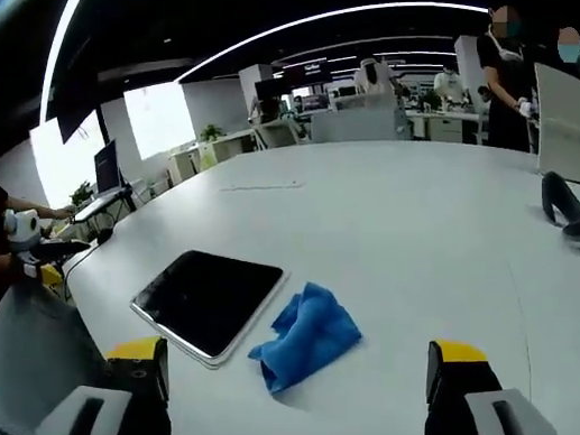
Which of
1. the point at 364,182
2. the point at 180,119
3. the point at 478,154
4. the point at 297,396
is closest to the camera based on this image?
the point at 297,396

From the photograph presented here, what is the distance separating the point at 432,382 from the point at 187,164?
18.203ft

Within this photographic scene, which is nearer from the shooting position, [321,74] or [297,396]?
[297,396]

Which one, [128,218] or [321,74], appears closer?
[128,218]

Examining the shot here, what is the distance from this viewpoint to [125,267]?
440mm

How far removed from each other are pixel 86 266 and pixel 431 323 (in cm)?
81.5

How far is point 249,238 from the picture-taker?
430 mm

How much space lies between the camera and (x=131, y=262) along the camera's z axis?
0.45 metres

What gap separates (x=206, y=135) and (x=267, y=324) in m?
4.97

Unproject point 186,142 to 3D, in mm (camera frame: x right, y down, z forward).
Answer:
(-2492, -1869, 5179)

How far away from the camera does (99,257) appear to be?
53.4 cm

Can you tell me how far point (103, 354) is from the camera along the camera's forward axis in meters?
0.21

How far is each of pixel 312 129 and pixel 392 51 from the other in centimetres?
581.0

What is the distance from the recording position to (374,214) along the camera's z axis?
415 mm

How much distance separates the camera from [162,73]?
4208mm

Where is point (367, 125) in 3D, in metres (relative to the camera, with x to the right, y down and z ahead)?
(0.391, -0.475, 1.090)

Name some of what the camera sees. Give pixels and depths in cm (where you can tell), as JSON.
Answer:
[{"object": "dark rectangular mirror", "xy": [208, 299]}, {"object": "crumpled blue cleaning cloth", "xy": [305, 335], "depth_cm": 18.7}]

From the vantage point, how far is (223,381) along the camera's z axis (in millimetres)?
181
